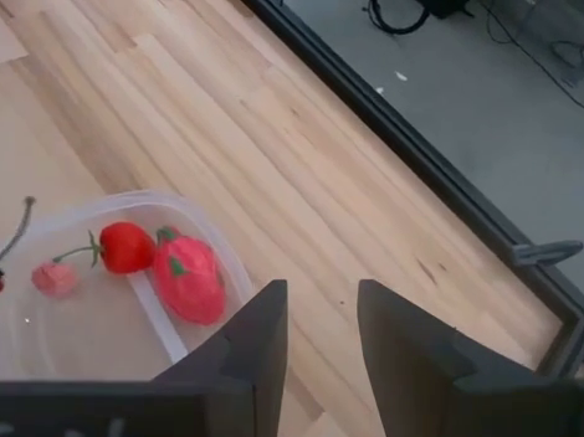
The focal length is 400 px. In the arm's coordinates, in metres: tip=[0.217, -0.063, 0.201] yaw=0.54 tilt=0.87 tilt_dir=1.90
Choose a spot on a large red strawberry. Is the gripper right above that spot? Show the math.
Large red strawberry: at (189, 283)
Where the gripper would land: (234, 383)
Error right in the picture ≈ -0.041 m
Error up in the picture ≈ 0.058 m
Picture right, in the arm's axes = (cos(yaw), sin(yaw)) = (cos(0.54), sin(0.54)) = (0.858, 0.514)
Picture up, in the arm's axes = (-sin(yaw), cos(yaw)) = (-0.514, 0.858)
Move = error right · picture right + error up · picture up = -0.041 · (0.858, 0.514) + 0.058 · (-0.514, 0.858) = (-0.065, 0.029) m
Goal = tip + move = (0.217, -0.063) + (-0.065, 0.029) = (0.152, -0.034) m
Distance to move = √((-0.065)² + 0.029²) = 0.071 m
Lined up (within 0.02 m)? 0.071 ≥ 0.02, so no
